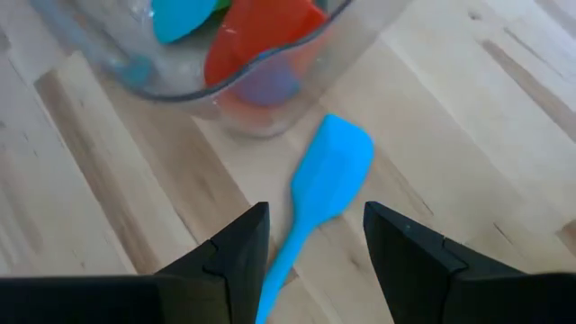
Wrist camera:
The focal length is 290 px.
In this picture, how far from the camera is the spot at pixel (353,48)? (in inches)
7.7
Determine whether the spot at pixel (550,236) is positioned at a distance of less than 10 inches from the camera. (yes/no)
Yes
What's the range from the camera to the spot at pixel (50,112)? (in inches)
8.6
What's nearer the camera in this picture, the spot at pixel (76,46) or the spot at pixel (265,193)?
spot at pixel (265,193)
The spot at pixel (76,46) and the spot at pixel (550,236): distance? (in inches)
13.6
